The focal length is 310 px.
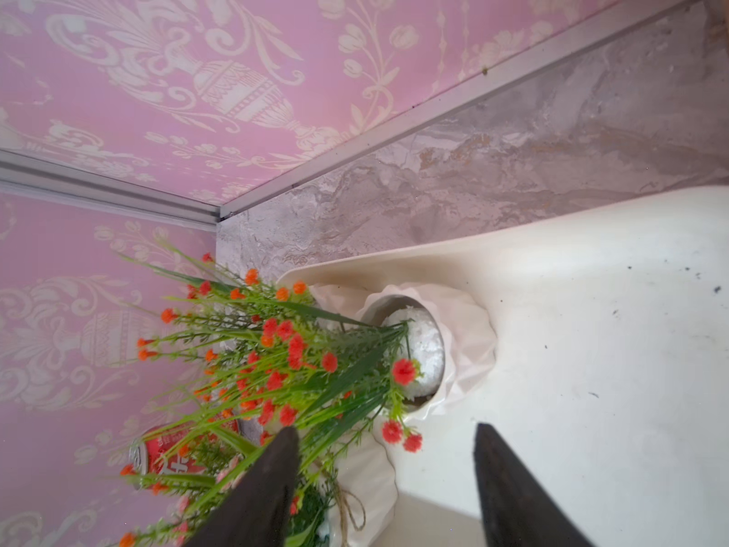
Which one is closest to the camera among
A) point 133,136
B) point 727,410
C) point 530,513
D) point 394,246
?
point 530,513

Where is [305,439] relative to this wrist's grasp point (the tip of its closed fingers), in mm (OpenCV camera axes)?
(-37, 33, 71)

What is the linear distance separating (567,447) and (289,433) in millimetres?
208

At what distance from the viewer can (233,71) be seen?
28.8 cm

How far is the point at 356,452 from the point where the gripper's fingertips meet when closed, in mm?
205

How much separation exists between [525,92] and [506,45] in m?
0.047

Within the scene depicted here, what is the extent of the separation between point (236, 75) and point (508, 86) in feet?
0.815

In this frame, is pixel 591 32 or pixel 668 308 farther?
pixel 591 32

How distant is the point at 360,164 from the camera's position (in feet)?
1.162

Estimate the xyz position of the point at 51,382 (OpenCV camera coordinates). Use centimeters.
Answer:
(-41.5, 13.5, 43.6)

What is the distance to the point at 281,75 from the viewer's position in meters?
0.292

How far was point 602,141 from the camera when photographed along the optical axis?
0.209 metres

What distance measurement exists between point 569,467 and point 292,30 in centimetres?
36.6

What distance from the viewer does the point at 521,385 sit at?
0.746ft

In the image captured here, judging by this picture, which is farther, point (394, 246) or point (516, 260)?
point (394, 246)

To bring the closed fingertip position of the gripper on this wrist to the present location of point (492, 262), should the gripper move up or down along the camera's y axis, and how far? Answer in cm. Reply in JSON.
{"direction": "up", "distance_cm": 5.7}

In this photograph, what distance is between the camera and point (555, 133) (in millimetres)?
228

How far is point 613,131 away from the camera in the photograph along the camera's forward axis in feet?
0.672

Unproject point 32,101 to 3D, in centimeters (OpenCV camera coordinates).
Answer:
(-33.9, -16.4, 33.1)

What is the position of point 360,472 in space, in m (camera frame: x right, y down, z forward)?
(-0.003, 0.157, 0.262)

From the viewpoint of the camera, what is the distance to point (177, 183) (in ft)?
1.676

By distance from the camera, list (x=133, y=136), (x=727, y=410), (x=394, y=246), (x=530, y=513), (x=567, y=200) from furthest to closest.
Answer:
1. (x=133, y=136)
2. (x=394, y=246)
3. (x=567, y=200)
4. (x=727, y=410)
5. (x=530, y=513)

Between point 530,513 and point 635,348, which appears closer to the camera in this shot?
point 530,513

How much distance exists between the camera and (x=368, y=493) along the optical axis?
10.21 inches

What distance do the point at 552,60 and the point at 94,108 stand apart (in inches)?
17.73

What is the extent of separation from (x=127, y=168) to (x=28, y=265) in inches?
6.67

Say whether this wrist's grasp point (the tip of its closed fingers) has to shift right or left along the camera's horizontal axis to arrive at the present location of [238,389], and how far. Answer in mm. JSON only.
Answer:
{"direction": "left", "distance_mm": 84}
